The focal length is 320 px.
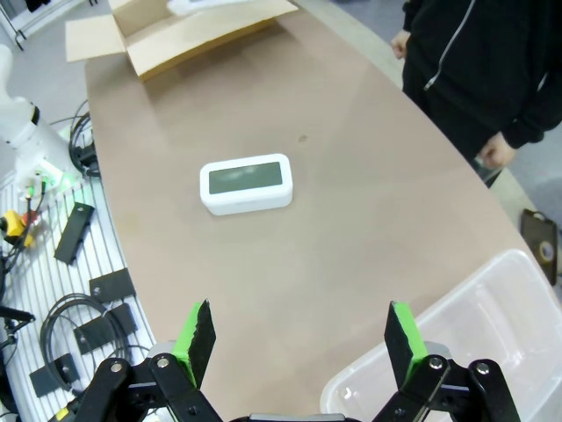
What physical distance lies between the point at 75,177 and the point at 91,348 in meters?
0.398

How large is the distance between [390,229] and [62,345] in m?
0.639

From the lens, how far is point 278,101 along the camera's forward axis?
1.709 feet

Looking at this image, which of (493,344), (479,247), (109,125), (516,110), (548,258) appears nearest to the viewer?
(493,344)

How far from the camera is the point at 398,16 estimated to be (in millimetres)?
1851

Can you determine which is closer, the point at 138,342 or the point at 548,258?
the point at 138,342

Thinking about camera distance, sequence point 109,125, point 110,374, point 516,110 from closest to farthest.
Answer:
point 110,374 < point 516,110 < point 109,125

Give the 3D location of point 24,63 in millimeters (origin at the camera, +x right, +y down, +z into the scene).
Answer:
(-2369, -1497, 2090)

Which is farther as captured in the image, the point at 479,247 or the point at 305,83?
the point at 305,83

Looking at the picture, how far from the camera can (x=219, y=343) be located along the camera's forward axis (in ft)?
1.243

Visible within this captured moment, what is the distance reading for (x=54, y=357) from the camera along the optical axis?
0.506m

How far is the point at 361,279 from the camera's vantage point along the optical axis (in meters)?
0.387

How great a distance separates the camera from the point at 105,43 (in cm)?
53.6

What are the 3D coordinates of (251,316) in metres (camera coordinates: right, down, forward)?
(-0.027, 0.119, 0.387)

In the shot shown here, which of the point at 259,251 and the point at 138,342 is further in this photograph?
the point at 138,342

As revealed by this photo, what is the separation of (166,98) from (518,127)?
26.62 inches

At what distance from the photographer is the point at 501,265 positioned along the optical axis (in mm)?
344

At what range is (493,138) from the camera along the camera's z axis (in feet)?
1.689

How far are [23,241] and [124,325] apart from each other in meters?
0.348

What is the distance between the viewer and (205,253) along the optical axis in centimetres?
42.9

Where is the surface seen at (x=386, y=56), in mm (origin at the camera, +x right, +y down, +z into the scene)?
(682, -989, 1670)

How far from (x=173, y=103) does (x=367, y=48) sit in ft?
5.333

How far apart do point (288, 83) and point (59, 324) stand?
0.654 meters
